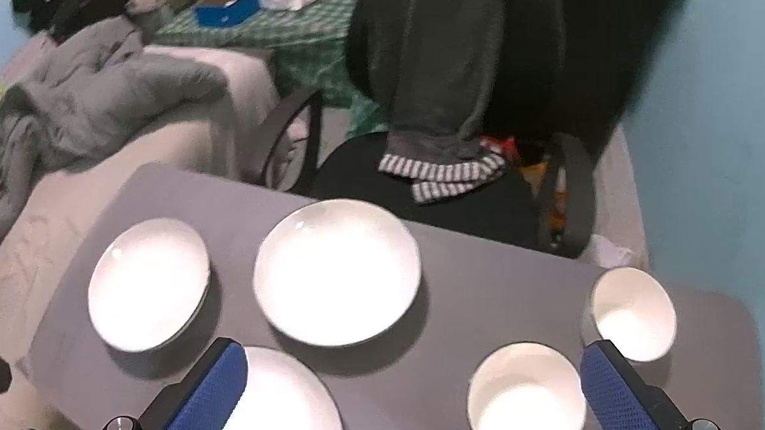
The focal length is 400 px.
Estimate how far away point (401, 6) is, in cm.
68.2
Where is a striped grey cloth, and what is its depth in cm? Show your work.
Pixel: (436, 182)
Opposite edges: (402, 177), (504, 167)
Apparent span = √((504 - 402)² + (177 - 167)²) = 102 px
Real span ≈ 21.4 cm
Depth = focal length × real span / apparent span = 400 × 21.4 / 102 = 83.9 cm
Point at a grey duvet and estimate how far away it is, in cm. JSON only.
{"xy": [99, 88], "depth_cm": 77.6}
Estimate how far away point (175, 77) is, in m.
0.841
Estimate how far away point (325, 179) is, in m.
0.810
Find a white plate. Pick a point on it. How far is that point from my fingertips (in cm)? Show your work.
Where the fingertips would meet: pixel (419, 344), depth ≈ 12.9 cm
White plate: pixel (335, 275), depth ≈ 42.3 cm
Forward = object depth - fingertip depth = 42.3 - 12.9 = 29.4 cm
Right of the fingertips ≈ -8.8 cm
Down from the fingertips ≈ 0.8 cm
Total distance = √(forward² + right² + down²) = √(29.4² + (-8.8)² + 0.8²) = 30.7 cm
